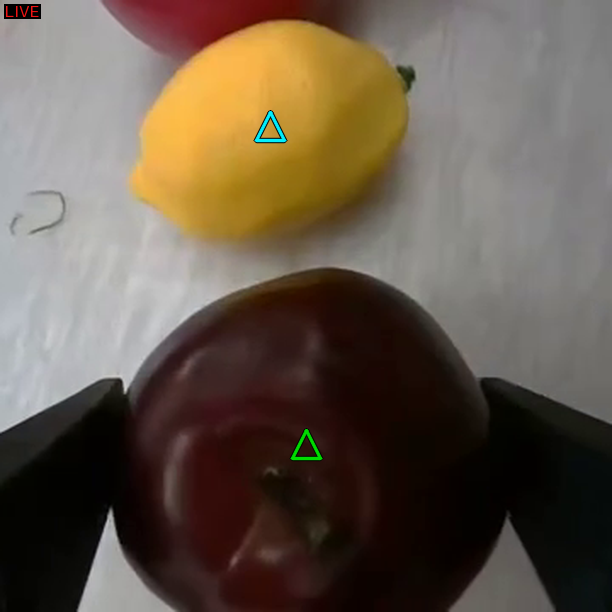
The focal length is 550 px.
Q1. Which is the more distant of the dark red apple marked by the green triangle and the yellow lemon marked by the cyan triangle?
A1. the yellow lemon

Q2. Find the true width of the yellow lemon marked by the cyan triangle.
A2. 5.1 centimetres

